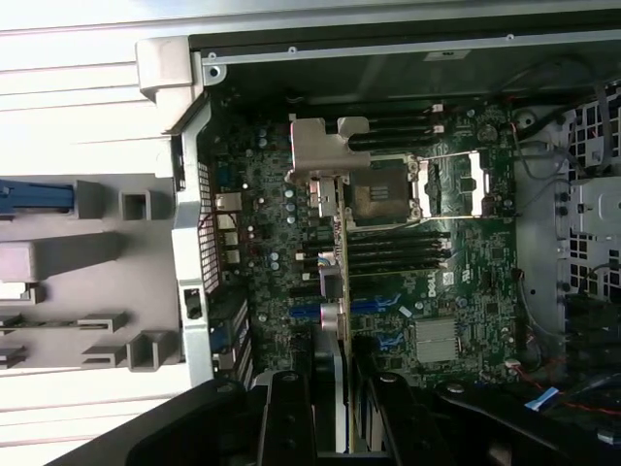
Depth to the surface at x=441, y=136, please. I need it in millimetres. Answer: roughly 387 millimetres
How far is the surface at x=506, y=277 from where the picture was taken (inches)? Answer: roughly 15.9 inches
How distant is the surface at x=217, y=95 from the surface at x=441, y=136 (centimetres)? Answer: roughly 22.9 centimetres
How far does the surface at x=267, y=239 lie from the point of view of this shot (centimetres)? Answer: roughly 39.3 centimetres
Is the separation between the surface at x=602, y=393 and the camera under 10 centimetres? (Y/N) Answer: N
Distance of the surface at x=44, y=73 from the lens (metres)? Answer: roughly 0.396 metres
